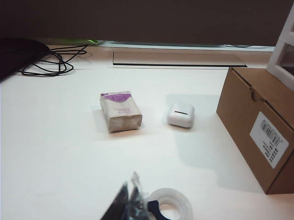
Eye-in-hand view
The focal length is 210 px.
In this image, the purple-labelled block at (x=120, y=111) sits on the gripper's left.
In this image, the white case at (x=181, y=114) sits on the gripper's right.
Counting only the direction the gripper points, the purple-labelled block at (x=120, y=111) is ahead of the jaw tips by 21.2 cm.
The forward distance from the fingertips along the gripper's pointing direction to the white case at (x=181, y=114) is 22.4 cm.
